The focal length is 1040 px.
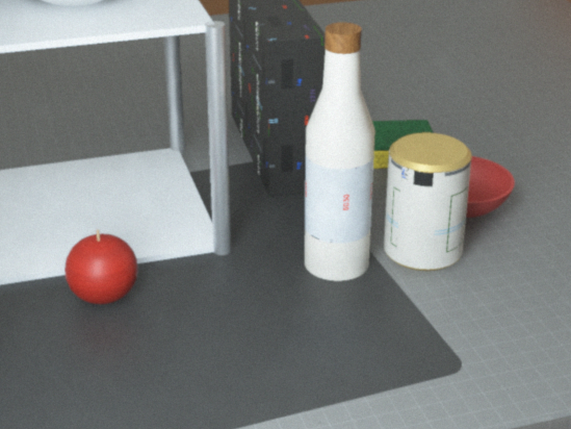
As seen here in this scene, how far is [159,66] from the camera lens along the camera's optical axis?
4.598 feet

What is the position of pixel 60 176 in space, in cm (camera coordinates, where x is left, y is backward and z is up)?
(24.1, -111.6, 4.1)

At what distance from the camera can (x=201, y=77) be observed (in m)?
1.367

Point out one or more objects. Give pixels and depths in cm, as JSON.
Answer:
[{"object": "can", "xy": [426, 201], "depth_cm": 92.7}, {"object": "bottle", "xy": [339, 165], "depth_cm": 89.5}, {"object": "box", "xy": [274, 77], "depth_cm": 102.2}]

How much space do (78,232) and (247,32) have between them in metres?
0.279

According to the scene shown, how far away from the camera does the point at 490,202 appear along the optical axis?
3.338ft

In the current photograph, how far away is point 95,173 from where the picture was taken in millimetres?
1122

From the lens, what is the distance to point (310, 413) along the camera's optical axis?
798mm

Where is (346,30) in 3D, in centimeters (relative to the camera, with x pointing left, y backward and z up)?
(-5.1, -86.0, 15.2)

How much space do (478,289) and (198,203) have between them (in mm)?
301

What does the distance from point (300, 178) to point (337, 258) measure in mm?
166

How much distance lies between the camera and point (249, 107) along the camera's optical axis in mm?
1143

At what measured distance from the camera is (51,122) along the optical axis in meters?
1.248

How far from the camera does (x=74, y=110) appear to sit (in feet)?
4.187
